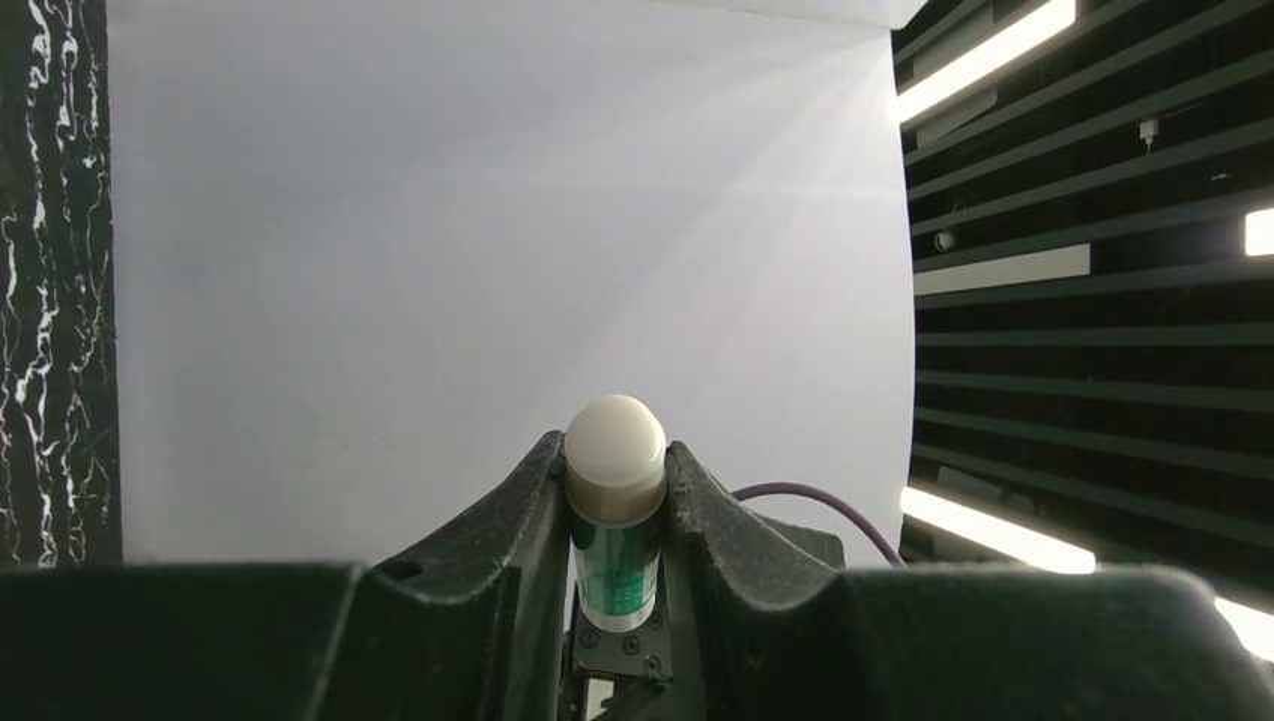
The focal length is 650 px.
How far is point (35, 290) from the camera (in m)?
0.579
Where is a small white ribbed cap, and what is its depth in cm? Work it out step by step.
Location: (616, 442)
Edges: (615, 395), (615, 524)
Size in the image = 524 - 395 = 129 px
True size ≈ 2.6 cm
Distance from the camera = focal length · true size / size in the image = 650 · 2.6 / 129 = 13.1 cm
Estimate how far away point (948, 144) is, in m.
2.373
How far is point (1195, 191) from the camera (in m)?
1.576
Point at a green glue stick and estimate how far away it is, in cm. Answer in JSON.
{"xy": [616, 484], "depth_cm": 12.4}
